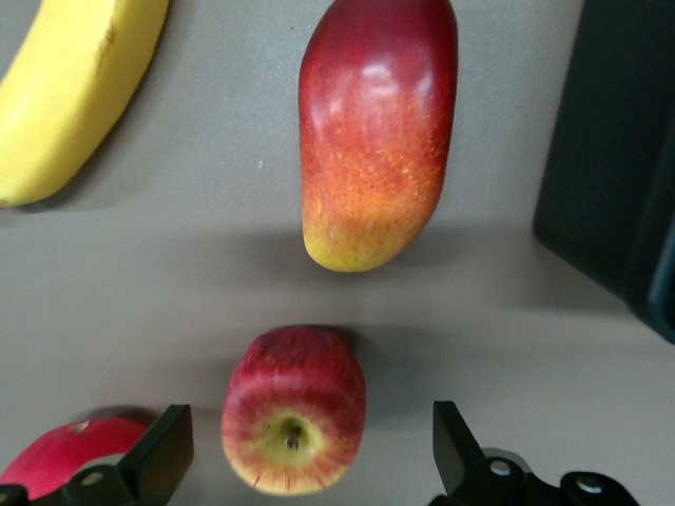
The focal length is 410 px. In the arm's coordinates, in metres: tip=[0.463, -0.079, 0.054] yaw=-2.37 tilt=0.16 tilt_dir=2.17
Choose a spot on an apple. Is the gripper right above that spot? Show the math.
Apple: at (293, 410)
Spot straight below the gripper: (316, 403)
Gap right in the image ≈ -0.009 m
Gap up in the image ≈ -0.004 m
Image right, in the arm's axes = (cos(yaw), sin(yaw)) = (cos(-2.37), sin(-2.37)) = (-0.717, -0.697)
Image up, in the arm's axes = (-sin(yaw), cos(yaw)) = (0.697, -0.717)
Move = gap right * image right + gap up * image up = -0.009 * (-0.717, -0.697) + (-0.004) * (0.697, -0.717) = (0.004, 0.009) m
Target = tip + move = (0.463, -0.079) + (0.004, 0.009) = (0.467, -0.070) m
Length of the move = sqrt(0.004^2 + 0.009^2) = 0.010 m
Lined up (within 0.02 m)? 0.010 < 0.02, so yes
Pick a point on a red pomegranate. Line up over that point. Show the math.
Red pomegranate: at (63, 448)
Spot straight below the gripper: (316, 403)
Gap right in the image ≈ -0.126 m
Gap up in the image ≈ -0.035 m
Image right, in the arm's axes = (cos(yaw), sin(yaw)) = (cos(-2.37), sin(-2.37)) = (-0.717, -0.697)
Image up, in the arm's axes = (-sin(yaw), cos(yaw)) = (0.697, -0.717)
Move = gap right * image right + gap up * image up = -0.126 * (-0.717, -0.697) + (-0.035) * (0.697, -0.717) = (0.066, 0.113) m
Target = tip + move = (0.463, -0.079) + (0.066, 0.113) = (0.529, 0.034) m
Length of the move = sqrt(0.066^2 + 0.113^2) = 0.131 m
Lined up before the move (within 0.02 m)? 0.131 >= 0.02, so no
